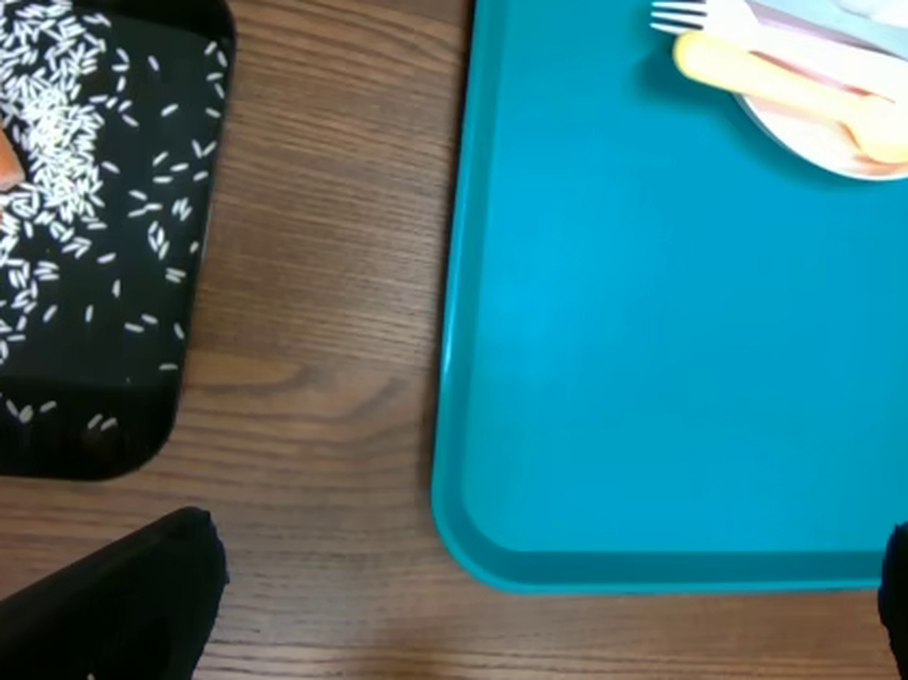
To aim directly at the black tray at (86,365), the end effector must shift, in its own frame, down.
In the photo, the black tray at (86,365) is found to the left of the gripper.
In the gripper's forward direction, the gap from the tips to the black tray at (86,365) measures 16 cm.
